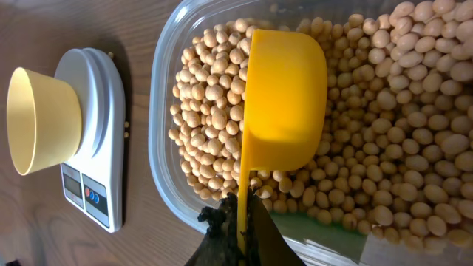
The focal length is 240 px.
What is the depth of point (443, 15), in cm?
8.1
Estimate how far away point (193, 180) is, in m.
0.133
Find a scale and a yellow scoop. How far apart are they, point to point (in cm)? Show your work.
Scale: at (91, 171), depth ~ 29.6 cm
Yellow scoop: at (286, 81), depth ~ 9.1 cm
Offset in the image plane ~ 20.9 cm
Depth offset = 29.6 - 9.1 = 20.5 cm
Distance = sqrt(offset in the image plane**2 + depth offset**2) = sqrt(20.9**2 + 20.5**2) = 29.3 cm
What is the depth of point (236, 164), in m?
0.118
